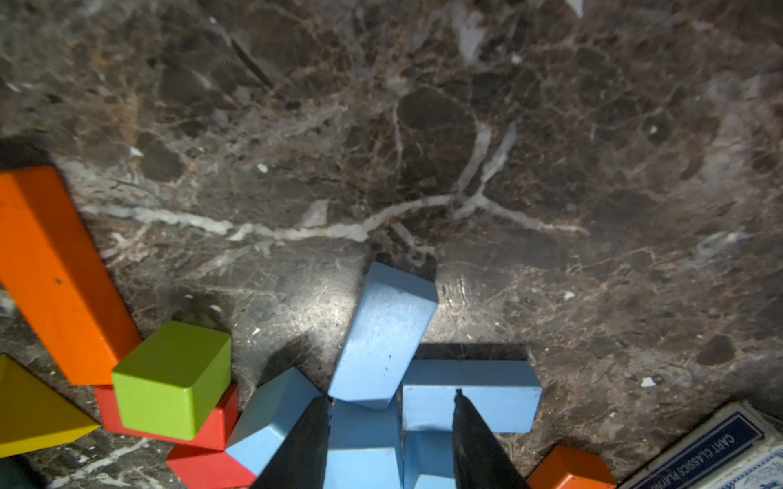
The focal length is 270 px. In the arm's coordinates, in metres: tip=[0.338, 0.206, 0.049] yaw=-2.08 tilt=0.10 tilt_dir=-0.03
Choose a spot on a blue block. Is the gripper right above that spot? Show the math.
Blue block: at (398, 306)
Where the gripper would land: (391, 360)
Error right in the picture: about 0.003 m
Error up in the picture: about 0.026 m
Picture right, in the arm's axes = (cos(yaw), sin(yaw)) = (cos(-2.08), sin(-2.08)) = (-0.487, -0.873)
Picture up, in the arm's axes = (-sin(yaw), cos(yaw)) = (0.873, -0.487)
Move = error right * picture right + error up * picture up = 0.003 * (-0.487, -0.873) + 0.026 * (0.873, -0.487) = (0.021, -0.015) m
Goal = tip + move = (0.338, 0.206) + (0.021, -0.015) = (0.359, 0.191) m
Length of the move = sqrt(0.021^2 + (-0.015)^2) = 0.026 m
Lined up (within 0.02 m)? 0.026 >= 0.02, so no
